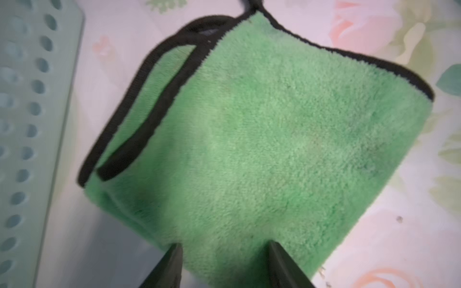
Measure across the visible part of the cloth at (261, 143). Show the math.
True size ~ 17.6 cm
Edge pixels: (142, 62), (362, 213)
Apparent size = sqrt((362 - 142)**2 + (213 - 62)**2) = 267 px
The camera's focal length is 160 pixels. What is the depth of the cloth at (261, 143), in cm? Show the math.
Depth = focal length * true size / apparent size = 160 * 17.6 / 267 = 10.5 cm
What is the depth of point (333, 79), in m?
0.105
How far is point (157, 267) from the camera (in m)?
0.072
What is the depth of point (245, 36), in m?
0.114
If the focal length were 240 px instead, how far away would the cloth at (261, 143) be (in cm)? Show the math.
Depth = focal length * true size / apparent size = 240 * 17.6 / 267 = 15.8 cm
